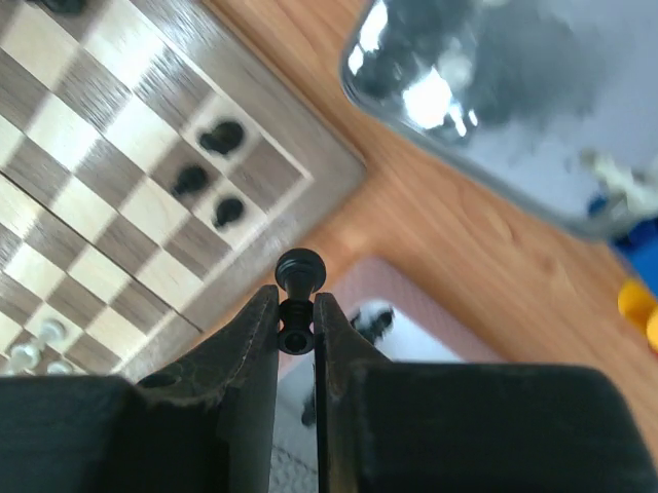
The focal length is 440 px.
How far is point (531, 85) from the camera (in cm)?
22.4
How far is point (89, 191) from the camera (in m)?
0.243
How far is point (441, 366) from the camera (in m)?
0.034
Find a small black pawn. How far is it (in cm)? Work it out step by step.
Pixel: (220, 141)
Edges: (206, 149), (242, 127)
Span in pixels = sqrt((242 - 206)^2 + (149 - 127)^2) = 42 px
Physical span ≈ 2.2 cm
Depth = focal length * physical span / span in pixels = 440 * 2.2 / 42 = 23.0 cm
